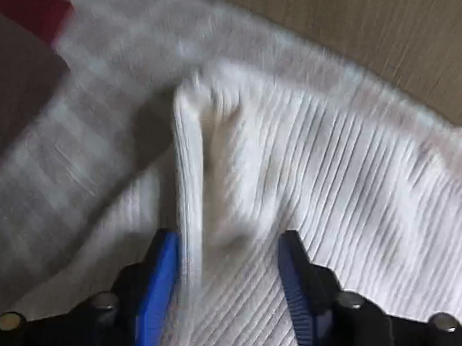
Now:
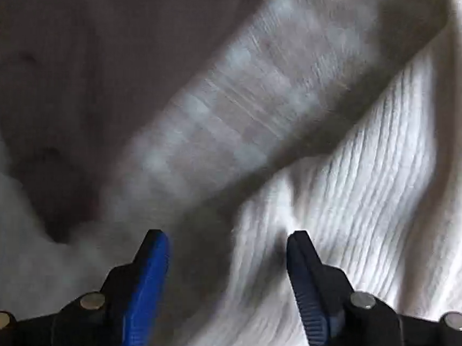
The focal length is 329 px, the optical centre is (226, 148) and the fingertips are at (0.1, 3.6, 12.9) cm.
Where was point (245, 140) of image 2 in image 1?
[16, 231]
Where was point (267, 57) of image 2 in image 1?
[39, 159]
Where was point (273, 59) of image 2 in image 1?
[42, 160]
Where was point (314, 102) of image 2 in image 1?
[64, 202]
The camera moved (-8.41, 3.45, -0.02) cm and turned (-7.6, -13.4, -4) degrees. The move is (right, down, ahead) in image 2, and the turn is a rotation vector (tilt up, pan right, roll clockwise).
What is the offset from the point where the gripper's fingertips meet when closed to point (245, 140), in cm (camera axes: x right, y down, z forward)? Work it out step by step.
Match in image 1: (16, 231)
Lens distortion: too large to triangulate
Depth ≈ 19.5 cm
Right of the camera = (x - centre x) × depth / focal length = (245 - 226) × 19.5 / 329 = 1.1 cm
Down from the camera = (y - centre y) × depth / focal length = (140 - 148) × 19.5 / 329 = -0.5 cm
Offset = (right, down, depth) - fingertips = (1.1, -0.5, 19.5) - (0.1, 3.6, 12.9) = (1.0, -4.1, 6.6) cm
Between the fingers? no
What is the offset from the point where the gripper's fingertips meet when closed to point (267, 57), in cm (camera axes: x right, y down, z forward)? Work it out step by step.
Match in image 1: (39, 159)
Lens distortion: too large to triangulate
Depth ≈ 20.8 cm
Right of the camera ≈ 2.6 cm
Down from the camera ≈ -6.0 cm
Offset = (right, down, depth) - fingertips = (2.6, -6.0, 20.8) - (0.1, 3.6, 12.9) = (2.5, -9.6, 7.9) cm
Between the fingers? no
